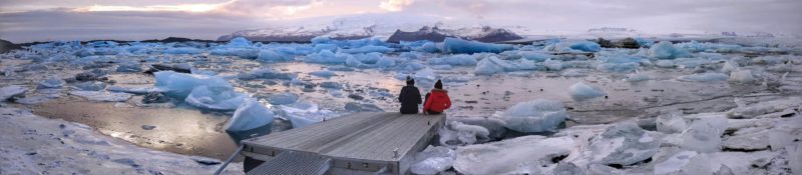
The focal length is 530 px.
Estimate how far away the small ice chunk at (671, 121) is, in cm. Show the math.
Edge pixels: (655, 123), (687, 123)
Actual span: about 39.4 cm
Apparent span = 687 - 655 = 32 px
Depth = focal length * actual span / apparent span = 530 * 39.4 / 32 = 652.6 cm
